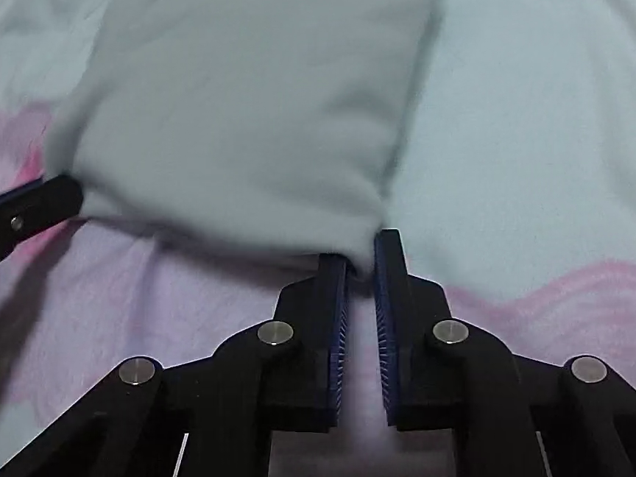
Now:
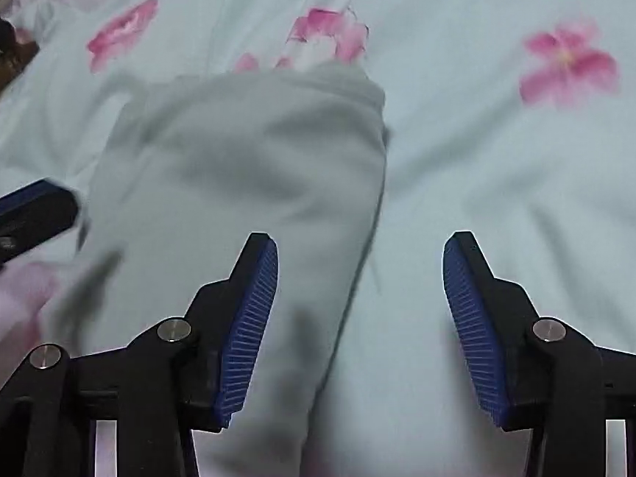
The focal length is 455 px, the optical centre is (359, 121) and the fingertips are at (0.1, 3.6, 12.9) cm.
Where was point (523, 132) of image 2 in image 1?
out of view
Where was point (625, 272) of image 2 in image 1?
out of view
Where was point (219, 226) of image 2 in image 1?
[265, 8]
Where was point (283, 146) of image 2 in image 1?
out of view
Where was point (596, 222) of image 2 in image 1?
out of view
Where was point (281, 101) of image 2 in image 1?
out of view
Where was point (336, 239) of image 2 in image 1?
out of view
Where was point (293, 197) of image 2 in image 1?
out of view
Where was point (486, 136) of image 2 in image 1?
out of view
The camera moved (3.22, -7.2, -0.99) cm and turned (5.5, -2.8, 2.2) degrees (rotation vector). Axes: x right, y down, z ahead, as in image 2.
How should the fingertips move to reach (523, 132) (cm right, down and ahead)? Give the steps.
In image 1: out of view, so can't triangulate
Estimated depth ≈ 17.5 cm
Right of the camera ≈ 6.6 cm
Down from the camera ≈ 0.4 cm
Offset = (right, down, depth) - fingertips = (6.6, 0.4, 17.5) - (0.1, 3.6, 12.9) = (6.5, -3.2, 4.6) cm
Between the fingers? no
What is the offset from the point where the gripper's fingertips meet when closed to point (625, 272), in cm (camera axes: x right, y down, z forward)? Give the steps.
In image 1: out of view, so can't triangulate
Estimated depth ≈ 12.9 cm
Right of the camera ≈ 9.0 cm
Down from the camera ≈ 5.1 cm
Offset = (right, down, depth) - fingertips = (9.0, 5.1, 12.9) - (0.1, 3.6, 12.9) = (8.9, 1.5, 0.0) cm
Between the fingers? no
